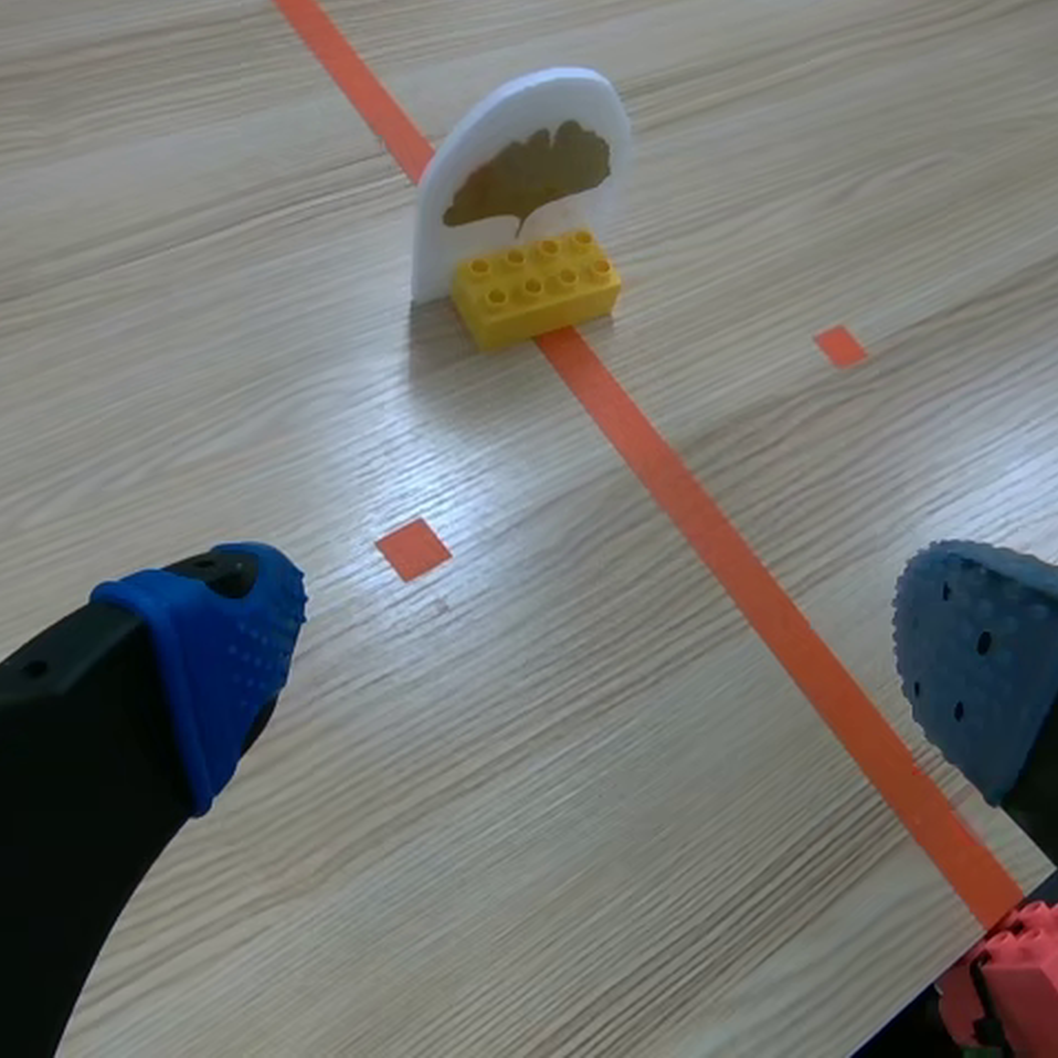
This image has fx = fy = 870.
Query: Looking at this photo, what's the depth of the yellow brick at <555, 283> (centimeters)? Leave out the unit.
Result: 35.6
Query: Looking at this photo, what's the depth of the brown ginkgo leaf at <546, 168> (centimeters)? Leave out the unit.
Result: 32.6
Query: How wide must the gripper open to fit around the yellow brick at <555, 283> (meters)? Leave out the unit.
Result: 0.036
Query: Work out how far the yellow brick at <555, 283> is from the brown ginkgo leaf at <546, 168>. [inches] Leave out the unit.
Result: 1.8
